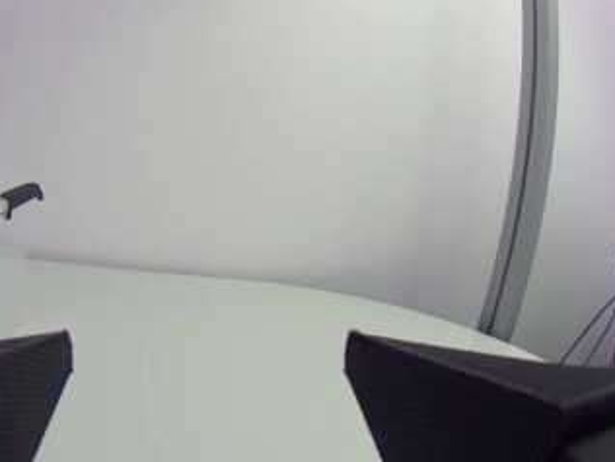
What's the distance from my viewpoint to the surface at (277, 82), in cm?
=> 75.9 centimeters
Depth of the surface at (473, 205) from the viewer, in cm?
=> 92.5 centimeters
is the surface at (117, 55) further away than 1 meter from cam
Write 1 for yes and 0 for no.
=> 0
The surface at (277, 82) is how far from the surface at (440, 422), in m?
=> 0.754 meters
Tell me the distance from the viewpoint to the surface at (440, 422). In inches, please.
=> 2.7 inches
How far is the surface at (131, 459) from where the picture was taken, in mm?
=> 296 millimeters
